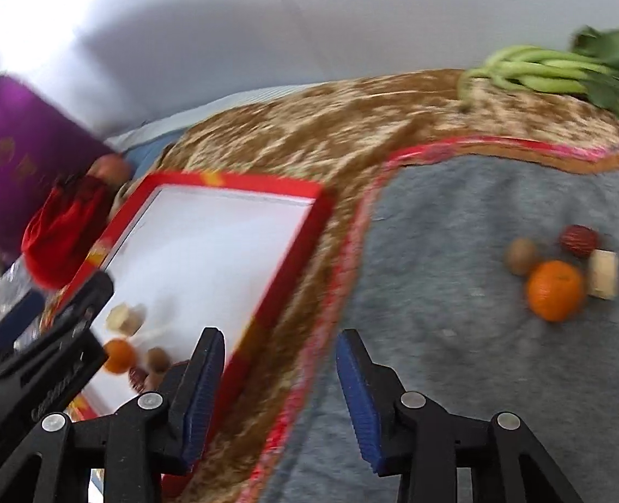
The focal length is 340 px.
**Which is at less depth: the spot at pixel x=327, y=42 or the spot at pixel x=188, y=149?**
The spot at pixel x=327, y=42.

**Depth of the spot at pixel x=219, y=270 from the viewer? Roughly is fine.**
About 0.28 m.

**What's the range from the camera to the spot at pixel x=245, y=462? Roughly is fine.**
About 0.18 m.

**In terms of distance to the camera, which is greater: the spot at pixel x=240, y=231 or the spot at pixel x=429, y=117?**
The spot at pixel x=240, y=231.

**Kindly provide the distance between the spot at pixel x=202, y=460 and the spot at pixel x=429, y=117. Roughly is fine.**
About 0.31 m.

